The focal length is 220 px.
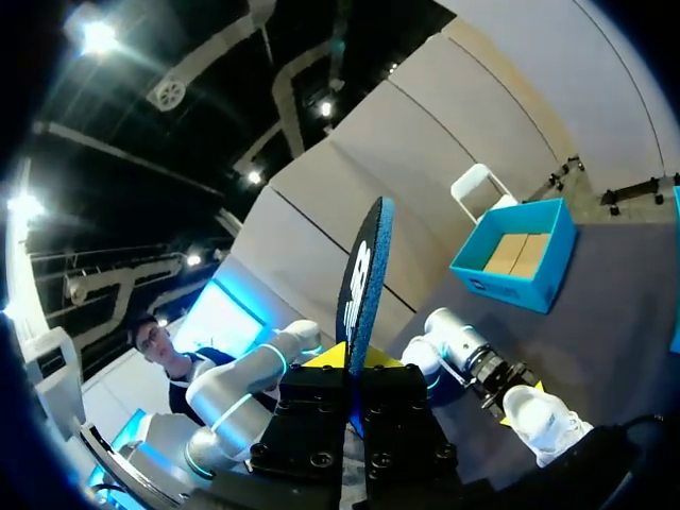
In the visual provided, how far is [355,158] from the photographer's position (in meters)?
1.839

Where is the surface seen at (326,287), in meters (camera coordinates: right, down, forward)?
(-0.228, 0.215, 1.837)

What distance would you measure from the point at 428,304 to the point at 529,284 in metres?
0.572

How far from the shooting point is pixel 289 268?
5.945 ft

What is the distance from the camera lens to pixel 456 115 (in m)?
1.531

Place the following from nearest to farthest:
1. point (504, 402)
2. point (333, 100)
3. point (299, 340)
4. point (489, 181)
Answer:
point (504, 402) → point (299, 340) → point (489, 181) → point (333, 100)

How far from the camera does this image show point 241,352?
68.31 inches

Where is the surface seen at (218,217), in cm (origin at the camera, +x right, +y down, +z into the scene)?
(-346.0, -112.4, 487.2)

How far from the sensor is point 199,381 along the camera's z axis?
299 millimetres

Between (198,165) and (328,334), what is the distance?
169.42 inches

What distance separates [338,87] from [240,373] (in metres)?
6.016

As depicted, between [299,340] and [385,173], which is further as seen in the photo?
[385,173]

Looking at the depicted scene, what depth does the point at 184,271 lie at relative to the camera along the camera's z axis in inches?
192.80

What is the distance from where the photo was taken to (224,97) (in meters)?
2.758

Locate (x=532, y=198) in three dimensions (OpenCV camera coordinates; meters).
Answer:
(1.815, -0.644, 1.675)

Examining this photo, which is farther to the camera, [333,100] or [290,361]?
[333,100]

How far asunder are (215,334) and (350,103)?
5602mm

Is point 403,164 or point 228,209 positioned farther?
point 228,209

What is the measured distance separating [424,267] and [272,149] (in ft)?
15.579

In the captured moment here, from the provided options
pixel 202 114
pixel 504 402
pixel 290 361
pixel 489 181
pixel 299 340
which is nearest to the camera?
pixel 504 402

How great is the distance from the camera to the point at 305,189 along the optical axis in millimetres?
1613

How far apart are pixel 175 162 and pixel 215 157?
950mm

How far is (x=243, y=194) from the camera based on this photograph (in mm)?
5076
